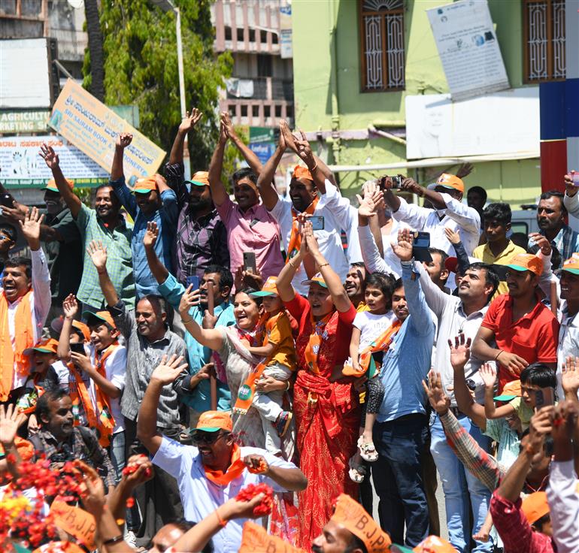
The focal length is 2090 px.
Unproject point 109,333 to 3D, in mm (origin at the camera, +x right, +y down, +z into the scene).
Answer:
(-1314, 420, 15219)

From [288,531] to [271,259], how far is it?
3.84 metres

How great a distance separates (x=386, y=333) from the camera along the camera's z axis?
44.4 feet

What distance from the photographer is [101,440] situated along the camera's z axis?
14820mm

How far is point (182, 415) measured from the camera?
14641 mm

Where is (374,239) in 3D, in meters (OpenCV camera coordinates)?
(0.61, -0.27, 15.09)

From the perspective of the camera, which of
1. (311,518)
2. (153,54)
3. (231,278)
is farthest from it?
(153,54)

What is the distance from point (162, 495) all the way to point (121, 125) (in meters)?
13.8

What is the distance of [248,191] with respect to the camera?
1642 centimetres

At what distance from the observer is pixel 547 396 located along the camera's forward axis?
34.6 ft

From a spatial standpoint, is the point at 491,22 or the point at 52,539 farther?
the point at 491,22

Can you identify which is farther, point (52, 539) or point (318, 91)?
point (318, 91)

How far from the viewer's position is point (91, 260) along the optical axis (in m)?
16.5

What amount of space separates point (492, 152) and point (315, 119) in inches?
189

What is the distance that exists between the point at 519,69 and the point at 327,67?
4.78 m

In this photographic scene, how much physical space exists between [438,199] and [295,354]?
3.66 metres

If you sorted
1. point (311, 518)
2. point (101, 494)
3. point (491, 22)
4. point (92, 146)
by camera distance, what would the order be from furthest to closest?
point (491, 22) → point (92, 146) → point (311, 518) → point (101, 494)

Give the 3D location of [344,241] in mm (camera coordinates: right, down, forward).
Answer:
(437, -276, 16484)

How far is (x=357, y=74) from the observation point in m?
45.3

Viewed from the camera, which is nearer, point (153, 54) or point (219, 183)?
point (219, 183)

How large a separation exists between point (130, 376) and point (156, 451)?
3.27 metres

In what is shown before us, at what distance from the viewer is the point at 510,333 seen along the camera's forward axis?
42.0 feet

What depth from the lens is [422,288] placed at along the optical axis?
1323 cm
